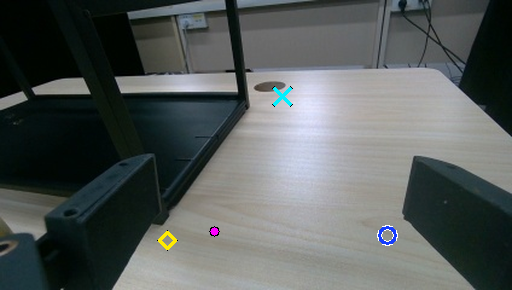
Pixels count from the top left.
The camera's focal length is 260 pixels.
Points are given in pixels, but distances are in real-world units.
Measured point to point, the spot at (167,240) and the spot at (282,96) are 27.9 centimeters apart.
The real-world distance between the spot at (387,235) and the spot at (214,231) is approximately 11.5 centimeters.
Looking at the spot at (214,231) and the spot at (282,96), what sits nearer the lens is the spot at (214,231).
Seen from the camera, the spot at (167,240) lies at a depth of 18.0 centimeters.
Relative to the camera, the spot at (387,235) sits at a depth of 16.8 centimeters.
